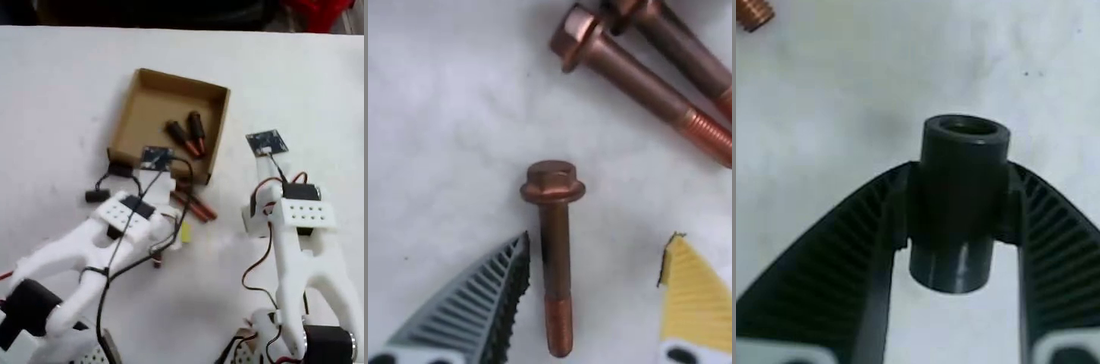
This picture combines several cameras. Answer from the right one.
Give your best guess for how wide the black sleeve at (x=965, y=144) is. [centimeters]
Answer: 2.1cm
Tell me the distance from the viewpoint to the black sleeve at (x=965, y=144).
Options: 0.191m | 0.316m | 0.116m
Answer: 0.116m
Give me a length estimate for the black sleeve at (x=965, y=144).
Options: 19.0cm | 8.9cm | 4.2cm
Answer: 4.2cm
